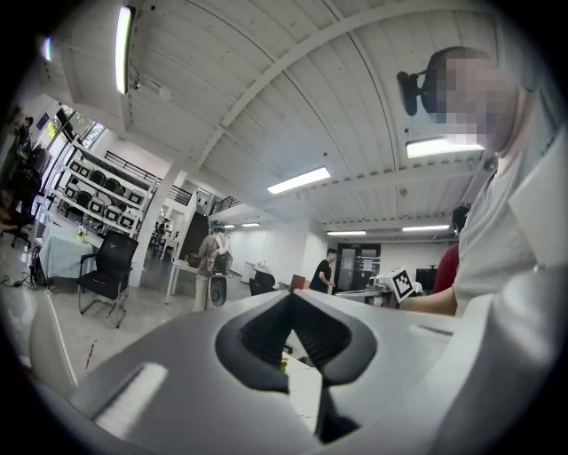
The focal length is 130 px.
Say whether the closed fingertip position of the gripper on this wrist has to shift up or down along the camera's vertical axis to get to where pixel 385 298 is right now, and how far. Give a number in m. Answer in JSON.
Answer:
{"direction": "down", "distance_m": 0.116}

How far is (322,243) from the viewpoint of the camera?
4.777 meters

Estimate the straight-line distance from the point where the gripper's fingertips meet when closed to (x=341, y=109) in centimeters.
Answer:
185.9

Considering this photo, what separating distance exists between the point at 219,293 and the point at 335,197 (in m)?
3.013

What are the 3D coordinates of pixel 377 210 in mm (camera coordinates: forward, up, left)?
(2989, 384, -2307)

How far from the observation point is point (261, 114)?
1436 mm

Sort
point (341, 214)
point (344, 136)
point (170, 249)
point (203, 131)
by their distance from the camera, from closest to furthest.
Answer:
1. point (344, 136)
2. point (203, 131)
3. point (341, 214)
4. point (170, 249)

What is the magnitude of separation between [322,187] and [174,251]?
5.206 m

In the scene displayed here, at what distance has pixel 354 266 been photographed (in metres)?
5.097

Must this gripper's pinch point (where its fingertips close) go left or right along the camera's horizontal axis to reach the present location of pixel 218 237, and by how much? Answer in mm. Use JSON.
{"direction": "left", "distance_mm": 1046}

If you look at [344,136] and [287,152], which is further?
[287,152]

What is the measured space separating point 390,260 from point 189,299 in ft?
20.693

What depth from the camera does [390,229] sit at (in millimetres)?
3640

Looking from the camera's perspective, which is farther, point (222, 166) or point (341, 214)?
point (341, 214)

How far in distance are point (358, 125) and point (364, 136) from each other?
0.179m

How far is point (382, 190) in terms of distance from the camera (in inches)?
90.24

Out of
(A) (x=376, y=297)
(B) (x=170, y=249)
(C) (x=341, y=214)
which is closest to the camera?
(A) (x=376, y=297)

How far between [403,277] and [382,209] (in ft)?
11.245

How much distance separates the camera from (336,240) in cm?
564.5

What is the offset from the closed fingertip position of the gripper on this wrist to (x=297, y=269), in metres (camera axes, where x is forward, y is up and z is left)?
(3.826, -1.305, -0.330)

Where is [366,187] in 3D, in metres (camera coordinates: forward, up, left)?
(2.075, 0.667, -1.383)

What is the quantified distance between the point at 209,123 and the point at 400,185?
3459 millimetres

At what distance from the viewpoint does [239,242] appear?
20.986 ft

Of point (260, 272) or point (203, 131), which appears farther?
point (203, 131)

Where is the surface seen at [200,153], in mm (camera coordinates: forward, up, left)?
(2313, 1517, 1821)

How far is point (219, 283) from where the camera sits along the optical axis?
1.815 metres

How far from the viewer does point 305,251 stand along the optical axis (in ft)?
13.327
